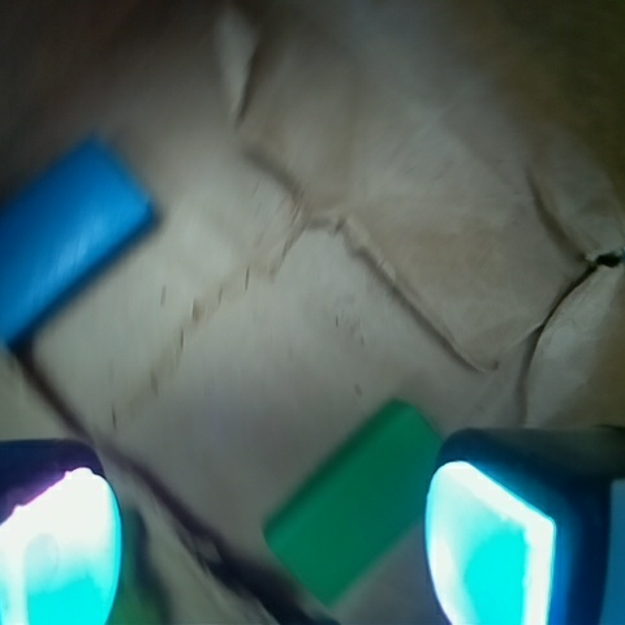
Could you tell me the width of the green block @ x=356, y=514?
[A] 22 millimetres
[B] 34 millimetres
B

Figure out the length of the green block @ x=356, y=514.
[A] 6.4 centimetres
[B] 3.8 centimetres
A

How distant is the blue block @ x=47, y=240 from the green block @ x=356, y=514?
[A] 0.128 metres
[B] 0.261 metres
A

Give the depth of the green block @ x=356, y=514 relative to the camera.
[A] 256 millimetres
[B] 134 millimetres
B

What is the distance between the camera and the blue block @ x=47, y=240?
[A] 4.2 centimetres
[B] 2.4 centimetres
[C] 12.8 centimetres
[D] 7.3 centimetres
C

